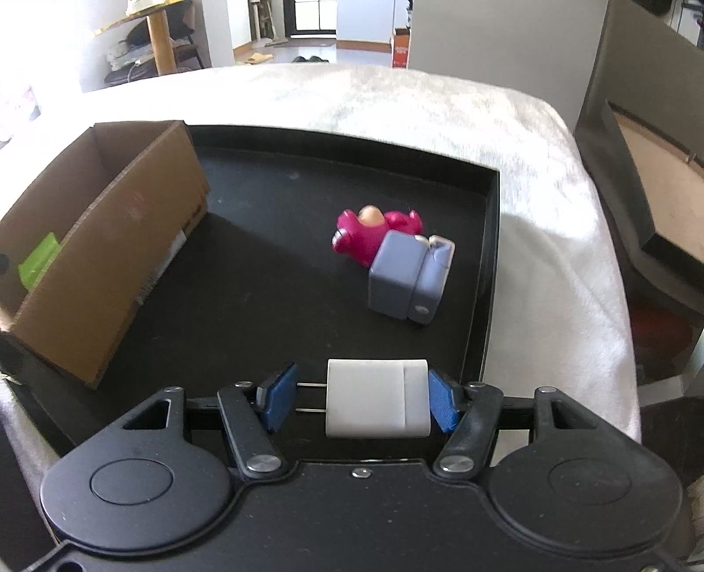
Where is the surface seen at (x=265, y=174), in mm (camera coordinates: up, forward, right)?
(108, 282, -89)

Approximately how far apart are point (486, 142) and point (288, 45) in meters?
2.717

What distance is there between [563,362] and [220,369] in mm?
212

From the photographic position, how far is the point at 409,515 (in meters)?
0.044

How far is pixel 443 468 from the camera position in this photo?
2.17 inches

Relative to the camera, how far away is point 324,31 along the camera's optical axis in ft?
7.331

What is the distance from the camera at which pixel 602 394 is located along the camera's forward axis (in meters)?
0.159

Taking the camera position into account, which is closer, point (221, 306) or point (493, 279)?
point (493, 279)

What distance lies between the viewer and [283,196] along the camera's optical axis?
0.866 feet

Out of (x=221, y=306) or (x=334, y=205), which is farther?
(x=334, y=205)

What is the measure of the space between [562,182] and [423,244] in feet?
0.760

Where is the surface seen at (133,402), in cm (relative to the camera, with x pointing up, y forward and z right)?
(-7.0, 16.1, -14.4)

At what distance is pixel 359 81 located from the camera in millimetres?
468

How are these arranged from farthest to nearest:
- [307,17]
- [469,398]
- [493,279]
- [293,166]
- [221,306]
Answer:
1. [307,17]
2. [293,166]
3. [221,306]
4. [493,279]
5. [469,398]

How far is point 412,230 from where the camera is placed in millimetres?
216

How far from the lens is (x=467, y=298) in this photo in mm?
207

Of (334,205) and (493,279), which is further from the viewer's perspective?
(334,205)

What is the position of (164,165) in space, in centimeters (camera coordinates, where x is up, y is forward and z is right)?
(8.6, 18.1, -13.4)

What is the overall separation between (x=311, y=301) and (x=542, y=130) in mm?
399

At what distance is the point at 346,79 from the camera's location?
1.562 feet

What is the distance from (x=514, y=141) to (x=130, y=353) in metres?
0.446

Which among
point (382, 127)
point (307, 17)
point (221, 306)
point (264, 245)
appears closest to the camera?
point (221, 306)

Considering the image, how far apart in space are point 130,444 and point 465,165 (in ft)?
0.918
